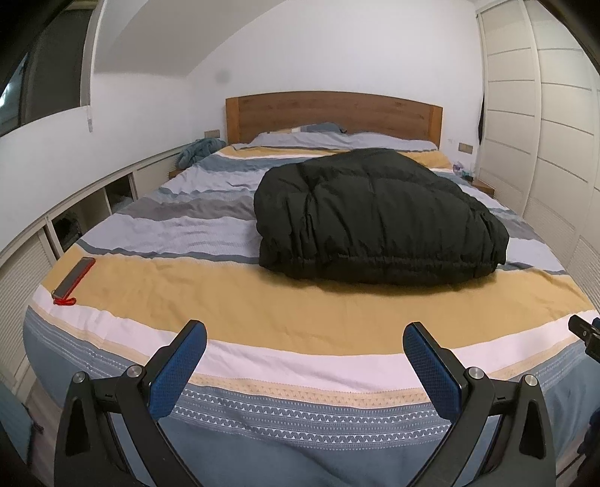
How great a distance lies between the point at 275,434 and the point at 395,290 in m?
0.288

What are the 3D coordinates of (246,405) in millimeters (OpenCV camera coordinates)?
(-62, 161, 203)

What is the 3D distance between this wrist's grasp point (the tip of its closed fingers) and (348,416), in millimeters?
155

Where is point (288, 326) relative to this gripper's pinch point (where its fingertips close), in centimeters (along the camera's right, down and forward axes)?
(-2.2, 6.4, 17.7)

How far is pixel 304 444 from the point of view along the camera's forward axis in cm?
16.9

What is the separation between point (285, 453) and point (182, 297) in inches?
11.50

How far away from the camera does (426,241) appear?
336 mm

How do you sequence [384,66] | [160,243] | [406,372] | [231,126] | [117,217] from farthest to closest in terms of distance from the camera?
[231,126]
[384,66]
[117,217]
[160,243]
[406,372]

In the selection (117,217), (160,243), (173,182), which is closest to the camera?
(160,243)

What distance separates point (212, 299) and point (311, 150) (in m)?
1.381

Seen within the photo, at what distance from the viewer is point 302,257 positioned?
361mm

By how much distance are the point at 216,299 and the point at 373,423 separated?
28.8 centimetres

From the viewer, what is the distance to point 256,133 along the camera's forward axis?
176.6 centimetres

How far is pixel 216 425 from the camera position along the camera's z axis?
0.181m

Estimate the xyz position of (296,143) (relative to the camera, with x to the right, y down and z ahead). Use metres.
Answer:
(-0.060, -0.793, 1.509)

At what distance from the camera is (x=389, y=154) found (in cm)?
49.6

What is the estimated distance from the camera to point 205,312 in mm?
325

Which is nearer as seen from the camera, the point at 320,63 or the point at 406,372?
the point at 406,372

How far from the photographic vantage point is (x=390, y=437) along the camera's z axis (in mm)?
167

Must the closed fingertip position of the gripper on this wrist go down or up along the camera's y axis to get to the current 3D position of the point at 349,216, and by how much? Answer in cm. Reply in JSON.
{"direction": "up", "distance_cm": 9.5}

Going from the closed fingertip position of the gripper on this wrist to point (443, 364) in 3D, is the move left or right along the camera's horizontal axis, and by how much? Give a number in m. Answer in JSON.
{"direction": "right", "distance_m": 0.052}

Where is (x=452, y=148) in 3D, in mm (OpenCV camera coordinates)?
(1336, -958, 1614)

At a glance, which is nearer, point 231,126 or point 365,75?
point 365,75

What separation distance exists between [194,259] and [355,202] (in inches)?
13.07

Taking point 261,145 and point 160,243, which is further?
point 261,145

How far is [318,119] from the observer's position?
1653 millimetres

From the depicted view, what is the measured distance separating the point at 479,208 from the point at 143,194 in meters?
1.959
